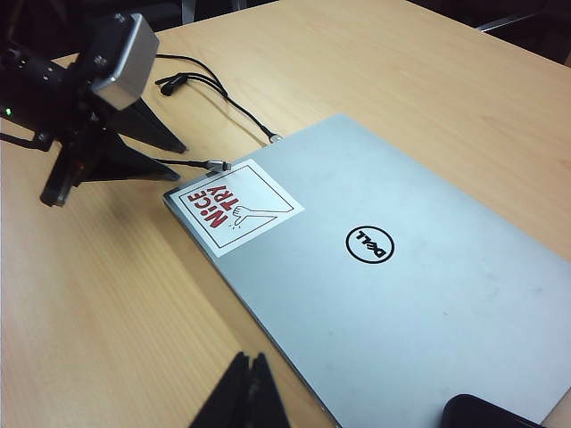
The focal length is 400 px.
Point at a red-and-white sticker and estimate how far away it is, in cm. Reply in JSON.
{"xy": [235, 205], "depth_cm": 36.6}
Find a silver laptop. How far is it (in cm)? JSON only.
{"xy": [401, 296], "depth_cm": 30.4}
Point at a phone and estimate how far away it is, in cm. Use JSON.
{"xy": [467, 410], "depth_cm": 23.6}
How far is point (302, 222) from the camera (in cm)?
35.4
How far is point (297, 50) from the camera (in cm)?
62.9
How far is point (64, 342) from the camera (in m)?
0.297
